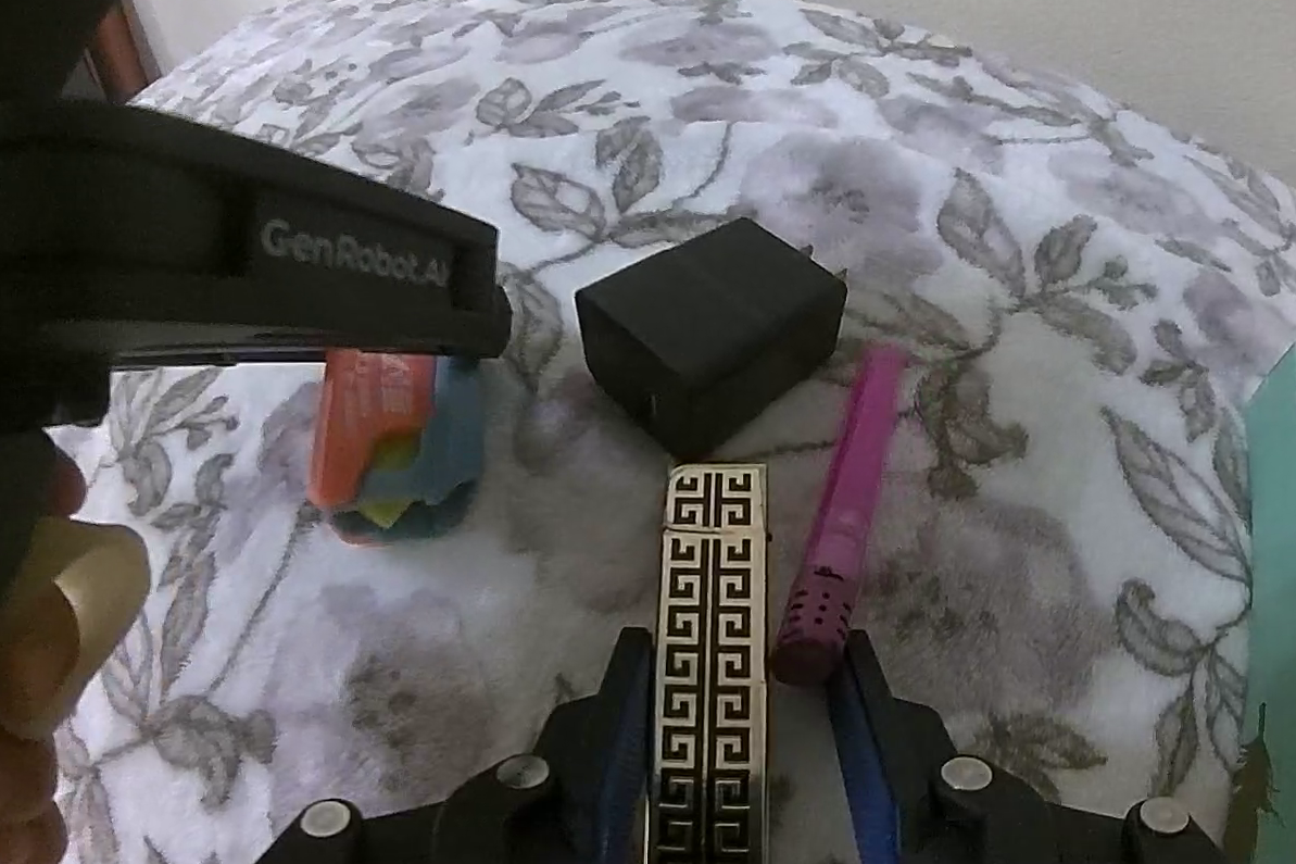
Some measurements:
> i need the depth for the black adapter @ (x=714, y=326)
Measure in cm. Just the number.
13.6
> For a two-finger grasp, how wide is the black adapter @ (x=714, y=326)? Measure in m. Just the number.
0.055
